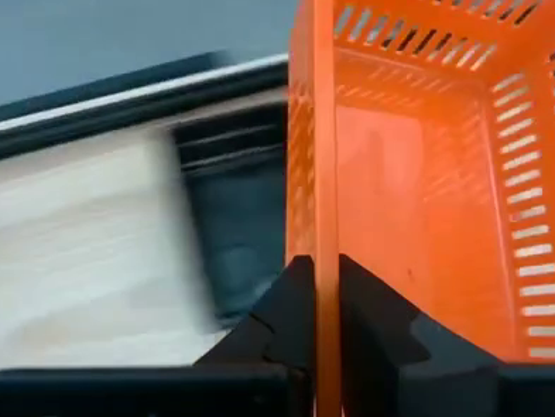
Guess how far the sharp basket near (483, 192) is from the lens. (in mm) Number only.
198
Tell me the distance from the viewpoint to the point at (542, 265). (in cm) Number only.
17.9
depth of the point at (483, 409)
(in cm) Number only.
3.9
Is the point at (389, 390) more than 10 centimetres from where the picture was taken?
Nope.
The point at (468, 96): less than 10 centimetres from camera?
Nope.
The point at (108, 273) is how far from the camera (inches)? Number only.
15.7
